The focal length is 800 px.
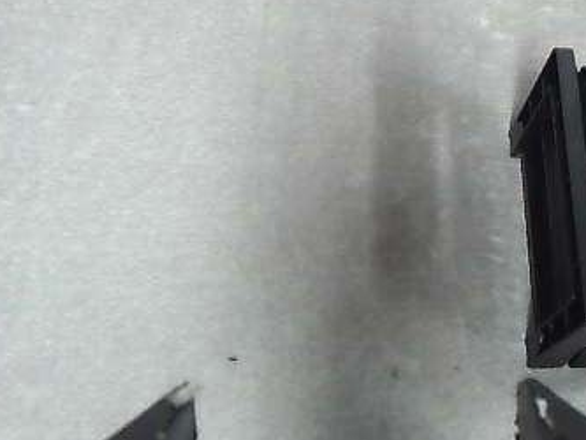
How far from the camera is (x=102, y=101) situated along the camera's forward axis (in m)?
0.415

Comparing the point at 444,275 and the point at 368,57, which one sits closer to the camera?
the point at 444,275

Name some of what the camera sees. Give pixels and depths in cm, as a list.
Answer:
- table (132,108): 41.4 cm

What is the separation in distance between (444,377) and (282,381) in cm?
7.3

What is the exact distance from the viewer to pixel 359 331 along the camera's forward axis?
36.6 centimetres

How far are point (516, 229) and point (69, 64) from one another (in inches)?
9.57

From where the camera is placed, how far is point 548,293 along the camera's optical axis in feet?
1.132

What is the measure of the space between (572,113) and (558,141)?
0.043 feet

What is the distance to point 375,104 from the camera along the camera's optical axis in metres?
0.412

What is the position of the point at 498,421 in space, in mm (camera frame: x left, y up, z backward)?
(-91, -89, -348)

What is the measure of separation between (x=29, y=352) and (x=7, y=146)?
10.5 cm

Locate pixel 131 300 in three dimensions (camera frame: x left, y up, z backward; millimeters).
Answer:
(74, -37, -374)

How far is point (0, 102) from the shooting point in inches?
16.38

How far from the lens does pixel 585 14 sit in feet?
1.417

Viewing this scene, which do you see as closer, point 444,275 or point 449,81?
point 444,275

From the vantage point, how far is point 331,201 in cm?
39.1

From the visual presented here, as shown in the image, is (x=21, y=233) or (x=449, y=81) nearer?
(x=21, y=233)

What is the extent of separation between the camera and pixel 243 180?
0.397 metres
